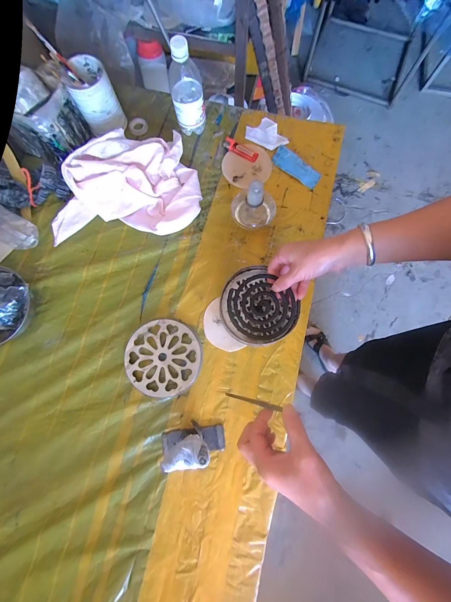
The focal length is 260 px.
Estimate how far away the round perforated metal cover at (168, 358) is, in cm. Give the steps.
Endpoints: (164, 318), (164, 398)
True size: about 15.0 cm
Apparent size = 398 - 318 = 80 px
Depth = focal length * true size / apparent size = 260 * 15.0 / 80 = 48.8 cm
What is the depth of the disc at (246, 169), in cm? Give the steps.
Endpoints: (221, 166), (272, 166)
True size: about 11.2 cm
Apparent size = 272 - 221 = 51 px
Depth = focal length * true size / apparent size = 260 * 11.2 / 51 = 57.1 cm
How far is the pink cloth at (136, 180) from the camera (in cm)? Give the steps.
Endpoints: (58, 213), (199, 212)
True size: about 28.3 cm
Apparent size = sqrt((199 - 58)^2 + (213 - 212)^2) = 141 px
Depth = focal length * true size / apparent size = 260 * 28.3 / 141 = 52.2 cm
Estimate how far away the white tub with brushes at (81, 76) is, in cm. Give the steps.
Endpoints: (24, 14), (99, 136)
True size: about 29.2 cm
Apparent size = sqrt((99 - 24)^2 + (136 - 14)^2) = 143 px
Depth = focal length * true size / apparent size = 260 * 29.2 / 143 = 53.1 cm
